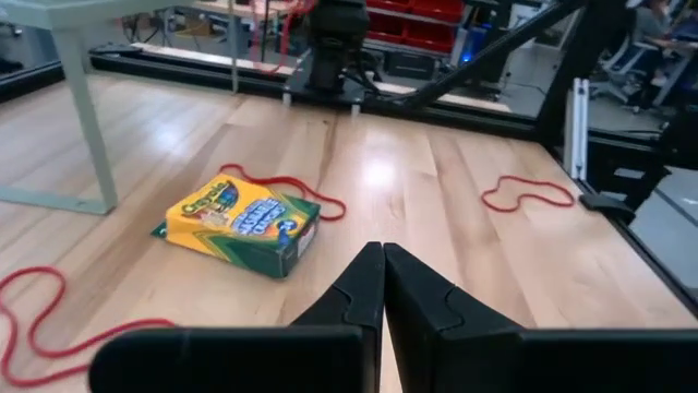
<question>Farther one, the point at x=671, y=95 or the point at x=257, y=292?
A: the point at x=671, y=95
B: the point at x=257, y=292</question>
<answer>A</answer>
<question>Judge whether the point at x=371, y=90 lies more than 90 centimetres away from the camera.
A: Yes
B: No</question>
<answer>B</answer>
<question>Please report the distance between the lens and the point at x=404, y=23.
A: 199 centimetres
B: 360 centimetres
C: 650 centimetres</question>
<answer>B</answer>
